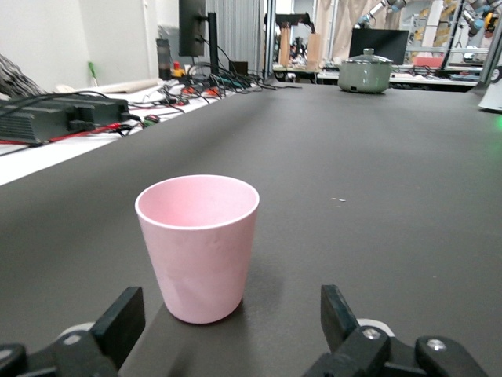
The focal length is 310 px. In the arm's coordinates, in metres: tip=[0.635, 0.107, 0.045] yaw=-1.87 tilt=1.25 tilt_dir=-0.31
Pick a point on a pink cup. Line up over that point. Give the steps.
Pink cup: at (198, 219)
Going straight down, the gripper lands at: (236, 360)
Error right in the picture ≈ -0.032 m
Error up in the picture ≈ 0.081 m
Picture right, in the arm's axes = (cos(yaw), sin(yaw)) = (cos(-1.87), sin(-1.87)) = (-0.295, -0.956)
Picture up, in the arm's axes = (-sin(yaw), cos(yaw)) = (0.956, -0.295)
Move = error right × picture right + error up × picture up = -0.032 × (-0.295, -0.956) + 0.081 × (0.956, -0.295) = (0.087, 0.007) m
New position = tip + move = (0.635, 0.107) + (0.087, 0.007) = (0.722, 0.114) m
Length of the move = √(0.087² + 0.007²) = 0.087 m
Already lined up (within 0.02 m)? 0.087 ≥ 0.02, so no
